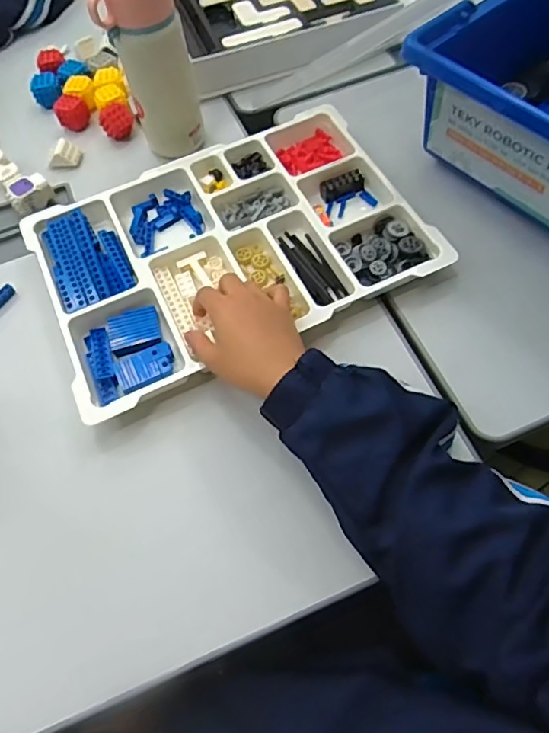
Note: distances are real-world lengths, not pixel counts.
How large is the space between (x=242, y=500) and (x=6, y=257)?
0.384 meters

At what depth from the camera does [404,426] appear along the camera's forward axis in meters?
0.388

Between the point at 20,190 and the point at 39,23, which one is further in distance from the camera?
the point at 39,23

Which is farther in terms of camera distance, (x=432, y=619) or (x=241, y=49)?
(x=241, y=49)

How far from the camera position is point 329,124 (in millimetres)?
631

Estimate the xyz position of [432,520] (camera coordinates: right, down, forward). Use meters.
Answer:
(0.108, 0.105, 0.377)

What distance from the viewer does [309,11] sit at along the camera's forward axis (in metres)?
0.706

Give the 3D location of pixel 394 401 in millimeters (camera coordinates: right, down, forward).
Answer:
(87, 25, 397)

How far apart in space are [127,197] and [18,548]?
0.366 meters

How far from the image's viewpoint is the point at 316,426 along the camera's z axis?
1.299 ft

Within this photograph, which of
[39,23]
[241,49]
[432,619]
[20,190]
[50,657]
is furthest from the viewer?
[39,23]

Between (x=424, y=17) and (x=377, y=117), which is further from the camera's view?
(x=377, y=117)

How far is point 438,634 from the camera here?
0.370 metres

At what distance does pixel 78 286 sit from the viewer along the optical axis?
54.6cm

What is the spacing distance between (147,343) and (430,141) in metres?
0.371

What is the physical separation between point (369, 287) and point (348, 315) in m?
0.035

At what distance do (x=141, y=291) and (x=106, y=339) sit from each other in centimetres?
5.8

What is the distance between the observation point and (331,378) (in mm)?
402

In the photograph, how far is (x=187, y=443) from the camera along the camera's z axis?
1.670 ft

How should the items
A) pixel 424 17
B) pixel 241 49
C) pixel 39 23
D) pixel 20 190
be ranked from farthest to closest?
pixel 39 23 → pixel 241 49 → pixel 20 190 → pixel 424 17

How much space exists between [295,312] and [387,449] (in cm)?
19.7

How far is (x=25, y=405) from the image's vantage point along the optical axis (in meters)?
0.510

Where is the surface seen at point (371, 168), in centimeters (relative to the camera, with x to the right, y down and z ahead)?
(10.6, -21.5, 59.0)
